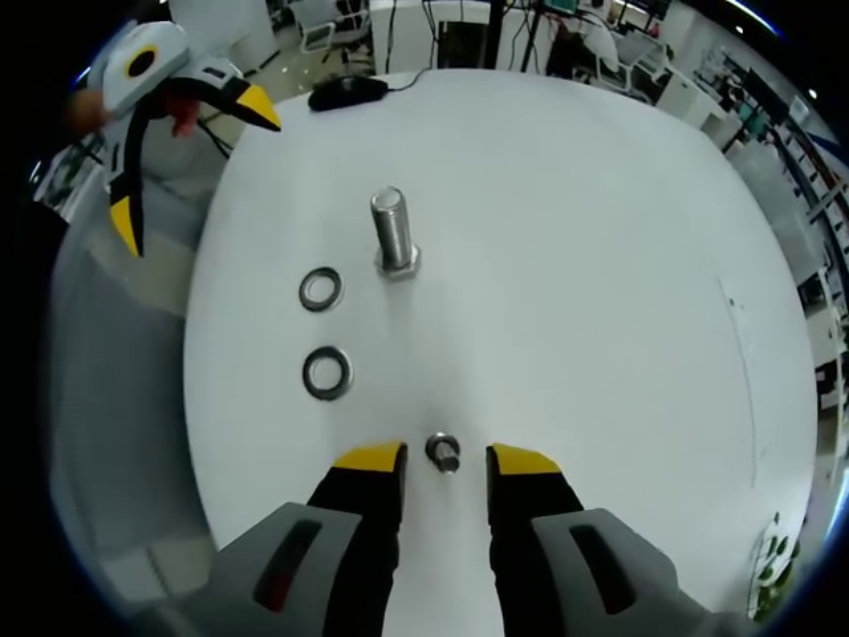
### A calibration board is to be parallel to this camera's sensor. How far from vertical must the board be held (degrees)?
roughly 71 degrees

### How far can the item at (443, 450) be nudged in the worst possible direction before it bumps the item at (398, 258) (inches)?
roughly 4.1 inches

